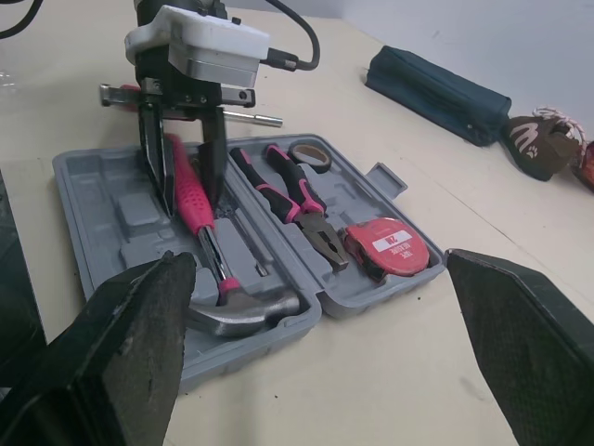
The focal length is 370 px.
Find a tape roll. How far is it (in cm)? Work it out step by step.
Pixel: (316, 157)
Opposite edges: (290, 146), (330, 165)
Span in pixels = √((330 - 290)² + (165 - 146)²) = 44 px
Actual span ≈ 4.5 cm
Depth = focal length · actual span / span in pixels = 370 · 4.5 / 44 = 37.8 cm
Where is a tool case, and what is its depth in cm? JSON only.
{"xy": [121, 228], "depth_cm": 24.4}
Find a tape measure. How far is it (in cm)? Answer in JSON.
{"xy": [386, 246], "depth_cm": 28.0}
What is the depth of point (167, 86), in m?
0.240
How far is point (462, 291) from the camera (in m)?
0.091
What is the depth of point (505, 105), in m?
0.593
